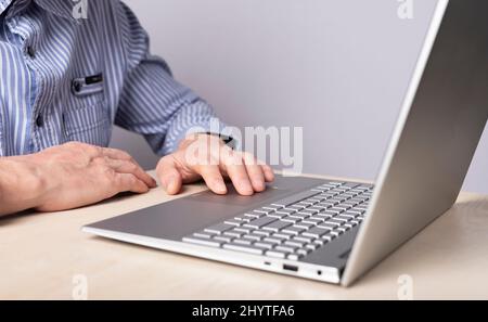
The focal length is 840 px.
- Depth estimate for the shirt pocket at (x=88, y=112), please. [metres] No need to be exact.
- 1.6 m
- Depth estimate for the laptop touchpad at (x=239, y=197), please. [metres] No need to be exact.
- 1.1 m
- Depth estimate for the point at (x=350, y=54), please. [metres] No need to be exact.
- 2.0 m
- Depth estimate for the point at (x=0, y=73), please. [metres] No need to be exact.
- 1.4 m
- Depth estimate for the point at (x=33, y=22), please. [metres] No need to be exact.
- 1.4 m
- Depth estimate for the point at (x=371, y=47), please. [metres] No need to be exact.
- 2.0 m
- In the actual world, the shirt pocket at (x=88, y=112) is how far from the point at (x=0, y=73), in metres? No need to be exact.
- 0.2 m
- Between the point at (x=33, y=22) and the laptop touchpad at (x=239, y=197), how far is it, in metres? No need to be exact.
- 0.5 m
